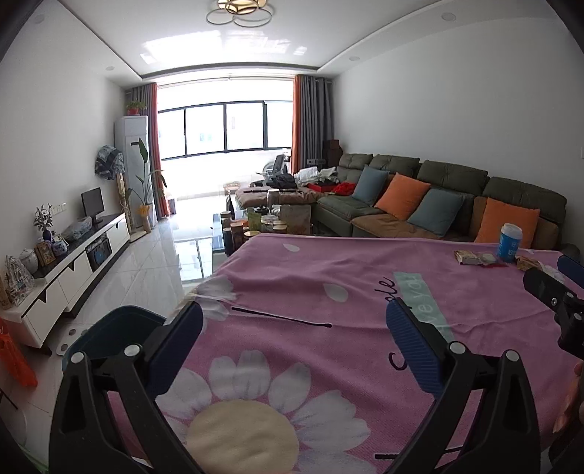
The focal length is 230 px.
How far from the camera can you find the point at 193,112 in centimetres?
391.4

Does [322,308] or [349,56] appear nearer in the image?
[322,308]

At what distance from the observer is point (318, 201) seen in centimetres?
236.0

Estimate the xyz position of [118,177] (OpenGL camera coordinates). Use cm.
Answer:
(-225.9, 77.1, -226.7)

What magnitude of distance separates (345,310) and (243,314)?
0.118 metres

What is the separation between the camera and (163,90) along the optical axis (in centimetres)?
296.4

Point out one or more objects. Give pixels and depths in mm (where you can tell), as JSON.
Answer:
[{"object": "white TV cabinet", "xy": [77, 264]}, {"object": "dark blue bin", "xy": [118, 331], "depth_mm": 296}]

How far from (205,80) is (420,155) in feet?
11.105

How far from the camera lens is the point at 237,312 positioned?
250 mm

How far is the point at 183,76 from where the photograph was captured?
2.599 m

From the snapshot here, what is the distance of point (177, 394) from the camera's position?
0.139 m

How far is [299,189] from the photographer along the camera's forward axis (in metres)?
2.811

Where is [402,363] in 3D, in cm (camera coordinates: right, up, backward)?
(10.3, -11.8, -17.0)

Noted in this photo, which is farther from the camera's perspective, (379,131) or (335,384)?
(379,131)

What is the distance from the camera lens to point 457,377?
45mm

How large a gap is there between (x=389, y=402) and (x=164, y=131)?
5.186 meters

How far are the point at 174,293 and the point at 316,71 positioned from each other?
3716 mm

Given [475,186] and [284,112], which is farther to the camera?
[284,112]
